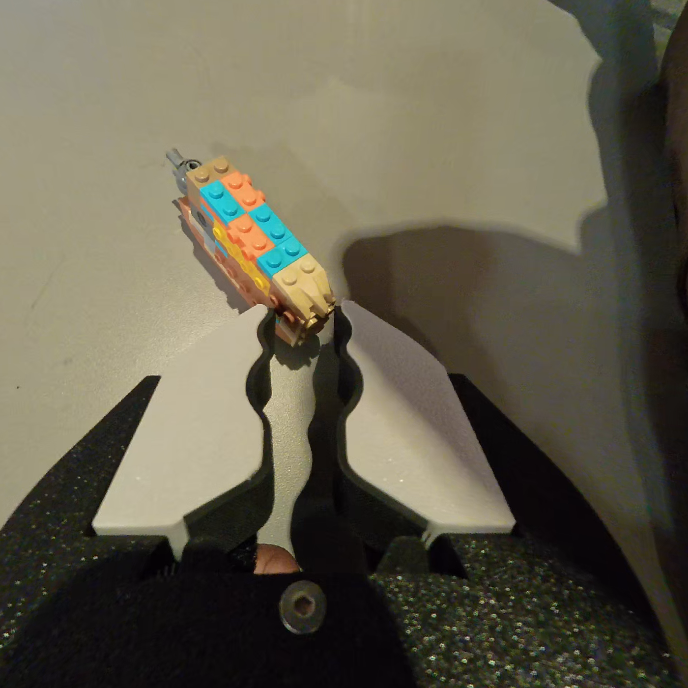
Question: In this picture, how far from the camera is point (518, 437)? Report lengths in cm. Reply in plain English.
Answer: The distance from the camera to point (518, 437) comes out to 8 centimeters.

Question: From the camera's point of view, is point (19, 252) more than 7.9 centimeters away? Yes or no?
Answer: Yes

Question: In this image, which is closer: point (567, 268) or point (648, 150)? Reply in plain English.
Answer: Comparing point (567, 268) with point (648, 150), the nearer to the camera is point (567, 268).

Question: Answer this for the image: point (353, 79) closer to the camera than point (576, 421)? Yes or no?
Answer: No

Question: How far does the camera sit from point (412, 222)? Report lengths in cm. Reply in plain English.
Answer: Relative to the camera, point (412, 222) sits at a depth of 20 centimeters.

